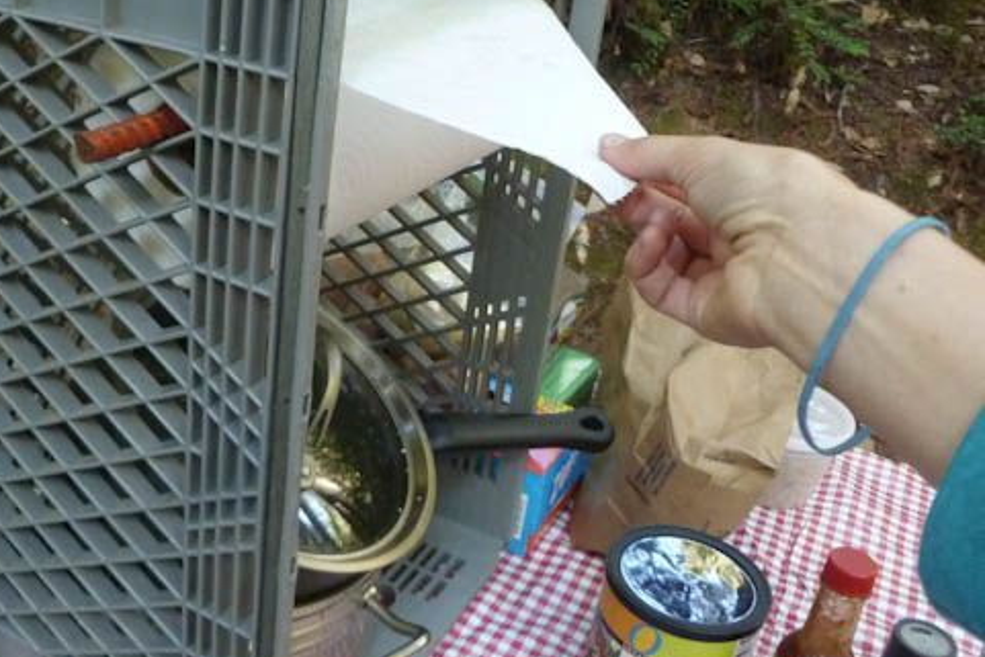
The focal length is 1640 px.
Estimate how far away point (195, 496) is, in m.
0.874
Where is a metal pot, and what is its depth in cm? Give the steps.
Pixel: (390, 459)
Endpoints: (300, 504), (598, 410)
Span in the image = sqrt((598 - 300)**2 + (504 - 410)**2) = 312 px
Physical span ~ 20.1 cm
Distance = focal length * physical span / span in the image = 1640 * 20.1 / 312 = 105.7 cm
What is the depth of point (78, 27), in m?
0.823
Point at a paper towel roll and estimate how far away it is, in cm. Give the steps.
Pixel: (431, 91)
Endpoints: (87, 185), (586, 58)
Span in the image = sqrt((586 - 87)**2 + (185 - 58)**2) = 515 px
Physical span ~ 27.4 cm
Distance = focal length * physical span / span in the image = 1640 * 27.4 / 515 = 87.3 cm
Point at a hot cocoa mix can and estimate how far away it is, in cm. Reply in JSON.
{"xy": [674, 633], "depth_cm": 96.5}
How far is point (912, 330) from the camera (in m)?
0.837
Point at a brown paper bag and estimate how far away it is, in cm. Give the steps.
Pixel: (680, 428)
Endpoints: (603, 551), (717, 344)
Span in the image = sqrt((717 - 603)**2 + (551 - 344)**2) = 236 px
Physical span ~ 16.0 cm
Distance = focal length * physical span / span in the image = 1640 * 16.0 / 236 = 111.2 cm
